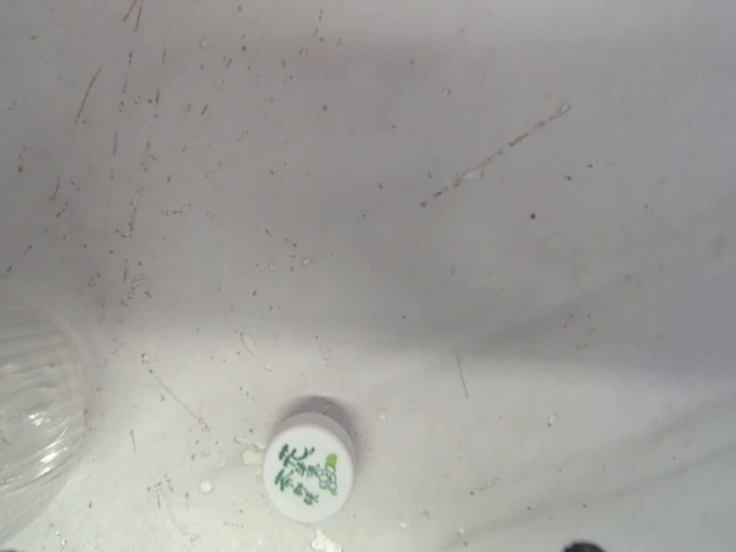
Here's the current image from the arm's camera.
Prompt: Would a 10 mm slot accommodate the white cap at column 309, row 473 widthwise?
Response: Nope.

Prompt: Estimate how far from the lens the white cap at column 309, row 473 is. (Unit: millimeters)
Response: Approx. 177 mm.

